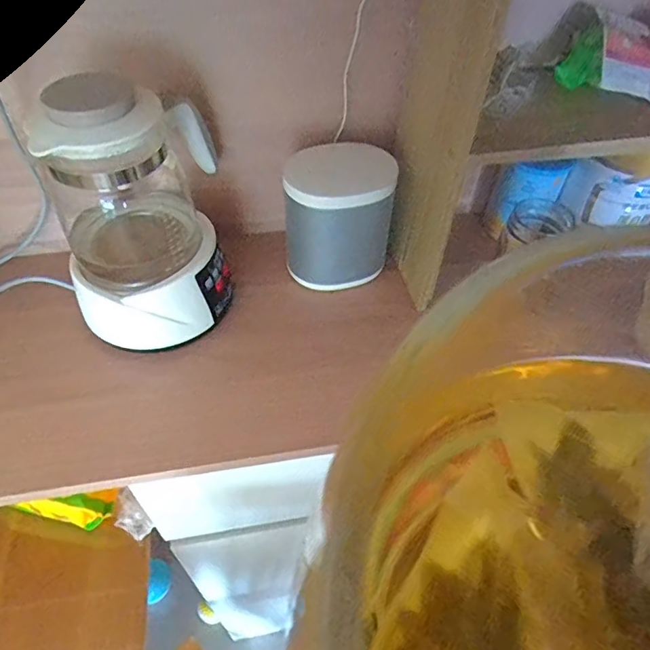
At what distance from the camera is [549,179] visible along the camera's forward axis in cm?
60.7

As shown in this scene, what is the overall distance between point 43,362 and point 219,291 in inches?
8.32

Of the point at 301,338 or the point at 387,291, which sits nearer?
the point at 301,338

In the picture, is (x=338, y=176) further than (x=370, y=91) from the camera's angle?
No

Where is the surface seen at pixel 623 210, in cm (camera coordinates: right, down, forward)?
(36.0, -13.8, 59.9)

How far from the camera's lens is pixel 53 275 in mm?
607

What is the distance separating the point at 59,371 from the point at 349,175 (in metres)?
0.38

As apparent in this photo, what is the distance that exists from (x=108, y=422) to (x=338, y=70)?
0.45 metres

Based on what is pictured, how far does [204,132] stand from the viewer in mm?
539

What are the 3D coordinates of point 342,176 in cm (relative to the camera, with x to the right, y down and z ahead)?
(1.9, -16.1, 53.8)

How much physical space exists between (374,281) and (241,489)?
29.4 cm

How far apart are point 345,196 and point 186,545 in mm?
471

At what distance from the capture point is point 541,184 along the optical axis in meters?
0.61

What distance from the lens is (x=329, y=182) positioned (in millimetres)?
536

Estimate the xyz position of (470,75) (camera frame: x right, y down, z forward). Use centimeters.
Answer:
(12.2, -21.0, 41.8)

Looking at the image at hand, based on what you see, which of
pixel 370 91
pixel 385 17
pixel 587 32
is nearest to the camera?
pixel 587 32

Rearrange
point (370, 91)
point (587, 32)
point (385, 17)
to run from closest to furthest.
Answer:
point (587, 32)
point (385, 17)
point (370, 91)

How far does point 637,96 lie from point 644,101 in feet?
0.07

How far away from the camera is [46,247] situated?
2.146 feet

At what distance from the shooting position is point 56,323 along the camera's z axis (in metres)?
0.58

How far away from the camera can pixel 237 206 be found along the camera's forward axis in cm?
64.3

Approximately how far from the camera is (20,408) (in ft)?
1.71
